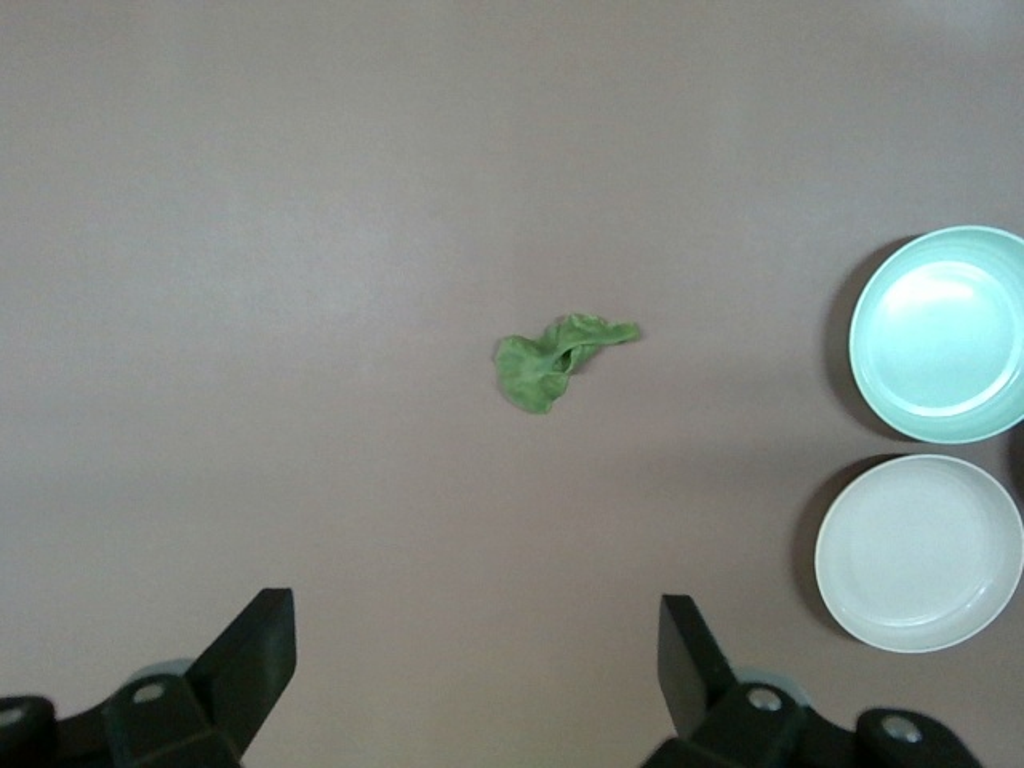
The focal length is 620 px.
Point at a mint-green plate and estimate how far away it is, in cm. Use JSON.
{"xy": [936, 328], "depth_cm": 57.6}
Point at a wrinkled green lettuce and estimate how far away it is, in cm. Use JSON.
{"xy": [535, 367], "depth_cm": 58.1}
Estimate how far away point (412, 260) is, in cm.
58.6
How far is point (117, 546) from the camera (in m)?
0.628
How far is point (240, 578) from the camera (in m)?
0.630
